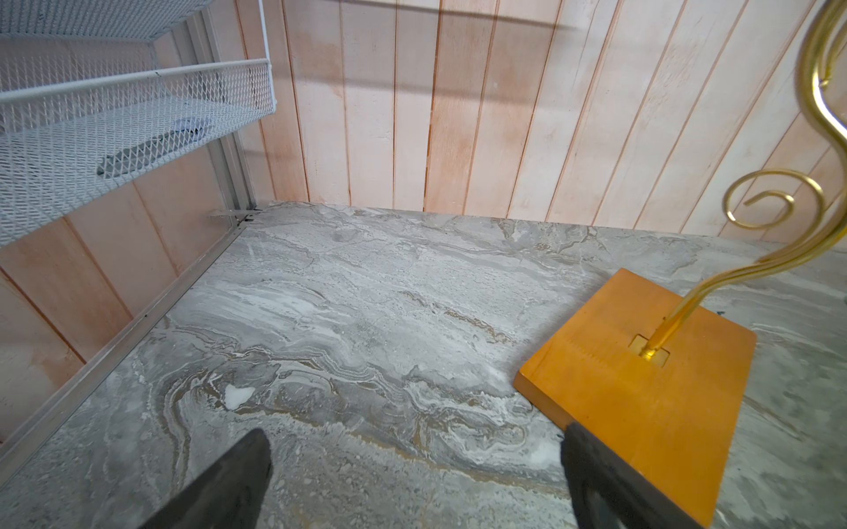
fingertip offset to the rack @ (86, 155) (inches; positive means left and down and forward) = 7.6, -2.6, 4.8
